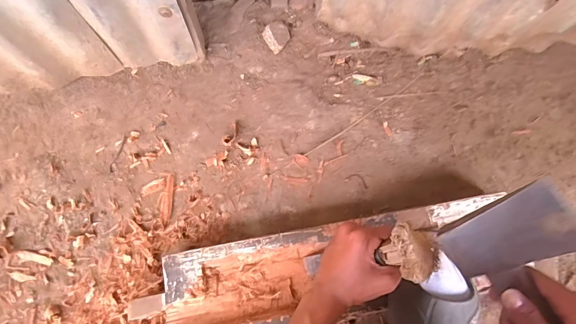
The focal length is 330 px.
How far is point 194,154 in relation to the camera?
574mm

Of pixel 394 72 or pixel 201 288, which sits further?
pixel 394 72

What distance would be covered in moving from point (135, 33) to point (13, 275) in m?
0.423

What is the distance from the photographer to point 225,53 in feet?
2.006

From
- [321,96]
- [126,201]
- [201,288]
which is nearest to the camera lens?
[201,288]

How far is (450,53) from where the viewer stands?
62.1 centimetres

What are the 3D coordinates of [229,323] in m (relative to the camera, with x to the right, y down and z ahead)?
(-0.085, 0.234, 0.479)

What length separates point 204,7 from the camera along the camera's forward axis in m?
0.617

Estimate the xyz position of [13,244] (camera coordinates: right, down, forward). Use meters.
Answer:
(-0.439, 0.131, 0.521)

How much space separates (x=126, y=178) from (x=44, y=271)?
0.613 ft

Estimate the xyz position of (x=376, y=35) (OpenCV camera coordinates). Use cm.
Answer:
(16.4, -23.7, 62.3)

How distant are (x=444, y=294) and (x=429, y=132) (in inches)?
10.83

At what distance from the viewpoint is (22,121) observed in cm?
56.0

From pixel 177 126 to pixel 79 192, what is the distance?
7.58 inches

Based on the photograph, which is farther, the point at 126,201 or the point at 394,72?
the point at 394,72

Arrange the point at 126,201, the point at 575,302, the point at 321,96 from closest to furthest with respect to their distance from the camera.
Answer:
the point at 575,302
the point at 126,201
the point at 321,96

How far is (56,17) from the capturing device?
42.3 cm

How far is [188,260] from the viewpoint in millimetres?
479

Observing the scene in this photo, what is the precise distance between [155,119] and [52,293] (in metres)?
0.317

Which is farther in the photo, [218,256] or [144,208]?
[144,208]

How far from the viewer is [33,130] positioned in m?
0.557

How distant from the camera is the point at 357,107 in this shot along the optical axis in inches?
24.27

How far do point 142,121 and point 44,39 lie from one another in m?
0.177
